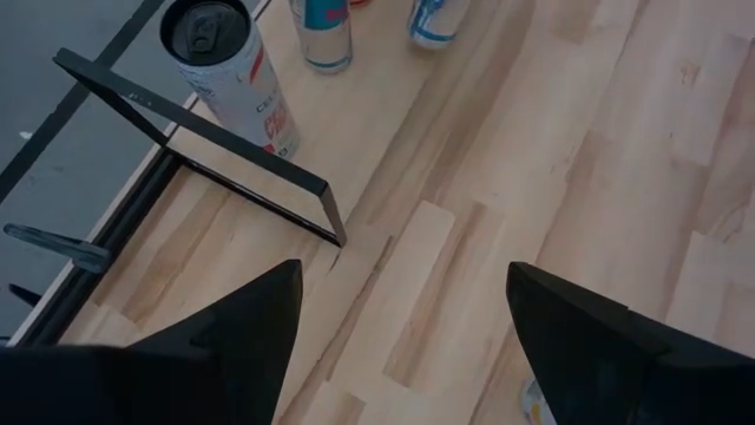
**Question:** The can seen at 210,37: offset from the fingertips, in the hand frame?
**Answer:** left 112 millimetres; up 79 millimetres; forward 154 millimetres

